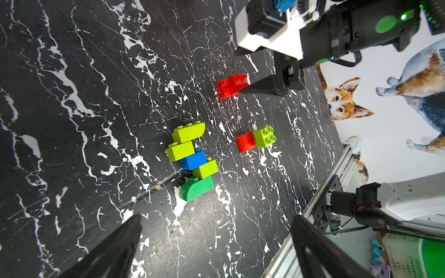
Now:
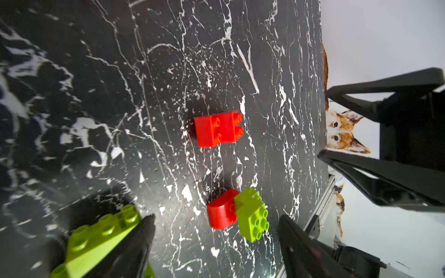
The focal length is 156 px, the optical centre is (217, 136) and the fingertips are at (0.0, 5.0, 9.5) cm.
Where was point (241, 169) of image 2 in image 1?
[254, 120]
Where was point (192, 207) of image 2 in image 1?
[226, 136]
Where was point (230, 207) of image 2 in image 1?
[250, 135]
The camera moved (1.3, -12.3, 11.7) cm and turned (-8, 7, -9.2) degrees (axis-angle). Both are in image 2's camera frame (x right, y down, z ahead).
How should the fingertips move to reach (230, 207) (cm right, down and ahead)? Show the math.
Match in image 1: (250, 135)
Lens distortion: small
Without the rotation = (250, 135) rotated by (8, -7, 9.2) degrees = (232, 117)
Shift in y = 117 - 207 = -90 px
Pixels from centre = 117 - 136 = -19 px
Depth = (focal length * move down - pixels from centre * move ahead) / shift = (156 * (-12.3) - (-19) * 11.7) / (-90) = (-1918.8 - (-222.3)) / (-90) = -1696.5 / (-90) = 18.9 cm
Right of the camera ≈ 1.6 cm
Down from the camera ≈ 8.1 cm
From the fingertips = (right, down, depth) - fingertips = (1.6, 8.1, 18.9) - (0.0, 5.0, 9.5) = (1.6, 3.1, 9.4) cm
Between the fingers? no
